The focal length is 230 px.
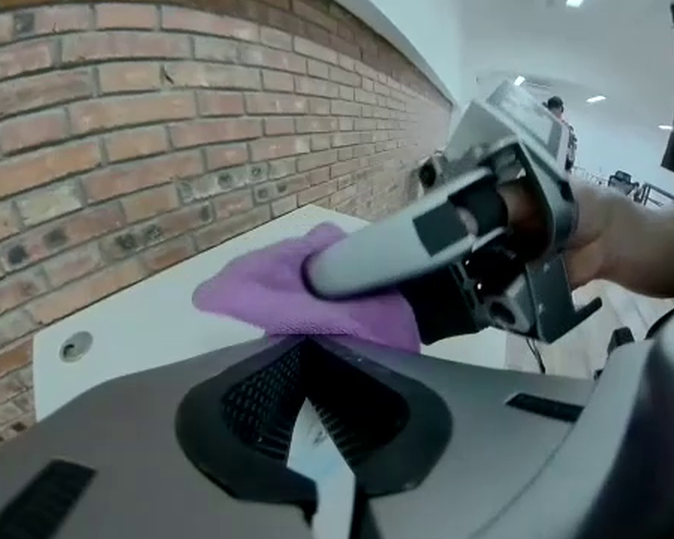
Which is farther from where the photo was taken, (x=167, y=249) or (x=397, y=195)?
(x=397, y=195)

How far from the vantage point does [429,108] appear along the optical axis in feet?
5.784

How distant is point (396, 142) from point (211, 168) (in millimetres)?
1245

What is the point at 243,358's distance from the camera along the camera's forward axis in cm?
8.1

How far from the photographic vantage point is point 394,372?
0.079 meters

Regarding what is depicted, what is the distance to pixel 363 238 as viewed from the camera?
0.352ft

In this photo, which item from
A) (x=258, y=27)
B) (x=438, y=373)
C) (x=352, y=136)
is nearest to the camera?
(x=438, y=373)

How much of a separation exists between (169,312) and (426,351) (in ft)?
1.353

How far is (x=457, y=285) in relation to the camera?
151mm

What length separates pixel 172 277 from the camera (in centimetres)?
39.3

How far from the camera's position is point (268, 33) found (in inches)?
13.82

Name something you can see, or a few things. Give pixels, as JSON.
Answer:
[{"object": "cloth", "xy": [274, 294]}]

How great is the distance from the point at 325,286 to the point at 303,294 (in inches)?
0.45

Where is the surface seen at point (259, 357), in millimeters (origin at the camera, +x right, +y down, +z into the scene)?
(-29, 35, 84)

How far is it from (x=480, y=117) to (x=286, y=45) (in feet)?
2.033

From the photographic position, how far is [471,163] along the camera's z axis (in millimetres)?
121

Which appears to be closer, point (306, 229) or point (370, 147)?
point (306, 229)

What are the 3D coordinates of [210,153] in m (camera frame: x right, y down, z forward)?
(-0.266, -0.241, 0.391)
